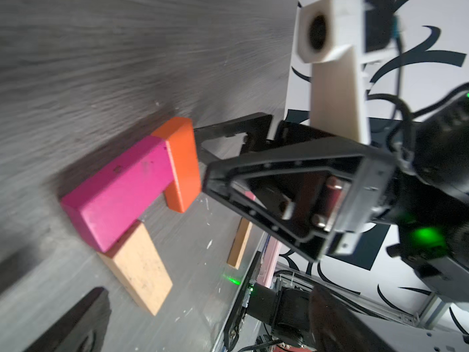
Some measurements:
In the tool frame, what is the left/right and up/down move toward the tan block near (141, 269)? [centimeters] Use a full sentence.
In gripper coordinates, pointing the fingers straight at the tan block near (141, 269) calls for a shift of 4 cm to the left and 2 cm down.
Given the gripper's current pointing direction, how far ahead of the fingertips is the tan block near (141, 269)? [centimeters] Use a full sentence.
In the gripper's forward direction, the gap from the tips to the tan block near (141, 269) measures 3 cm.
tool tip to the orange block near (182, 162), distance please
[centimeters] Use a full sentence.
The Euclidean distance from the gripper fingertips to the orange block near (182, 162) is 8 cm.
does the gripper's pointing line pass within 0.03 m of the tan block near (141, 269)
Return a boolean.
False
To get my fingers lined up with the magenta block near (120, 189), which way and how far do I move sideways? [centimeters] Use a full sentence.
The lateral move that lines the hand up with the magenta block near (120, 189) is 4 cm to the left.
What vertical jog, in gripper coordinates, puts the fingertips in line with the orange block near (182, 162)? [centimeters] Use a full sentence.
The up/down offset of the orange block near (182, 162) from the tool axis, in gripper coordinates, is 3 cm up.
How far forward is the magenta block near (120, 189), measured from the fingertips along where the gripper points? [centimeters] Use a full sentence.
Looking down the gripper's axis, the fingertips are behind the magenta block near (120, 189) by 3 cm.
